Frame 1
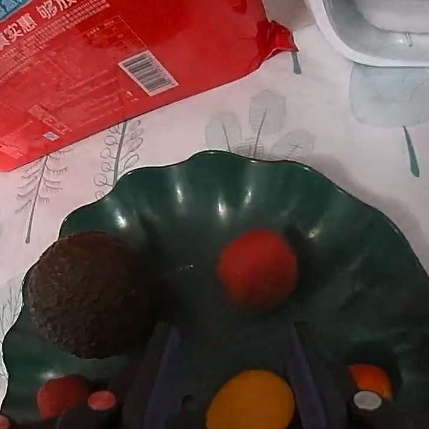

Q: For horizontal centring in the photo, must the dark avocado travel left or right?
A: right
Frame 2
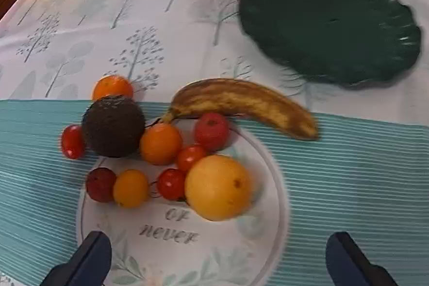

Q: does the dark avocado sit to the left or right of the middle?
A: left
